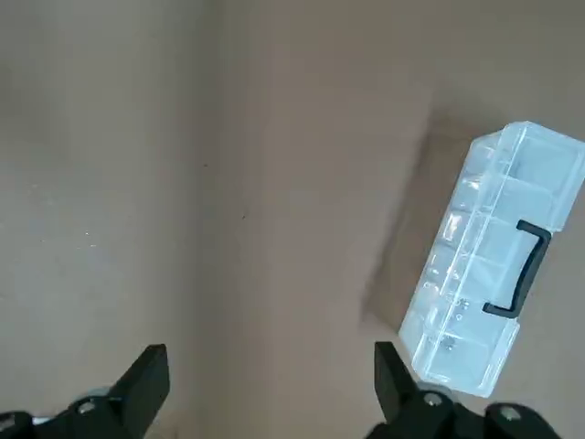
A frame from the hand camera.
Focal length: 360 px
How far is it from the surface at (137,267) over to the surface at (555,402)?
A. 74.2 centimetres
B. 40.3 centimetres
A
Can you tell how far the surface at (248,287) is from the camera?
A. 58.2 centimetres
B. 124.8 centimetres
A
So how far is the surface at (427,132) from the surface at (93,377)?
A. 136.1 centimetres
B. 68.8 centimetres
B
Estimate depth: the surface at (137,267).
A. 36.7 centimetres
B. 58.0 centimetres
B
